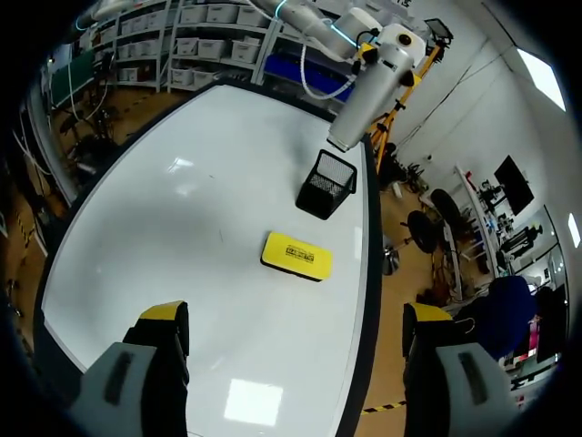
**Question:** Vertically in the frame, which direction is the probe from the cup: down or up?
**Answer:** Up.

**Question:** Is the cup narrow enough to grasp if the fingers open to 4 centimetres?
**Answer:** Nope.

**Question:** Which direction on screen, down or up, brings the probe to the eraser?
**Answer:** Down.

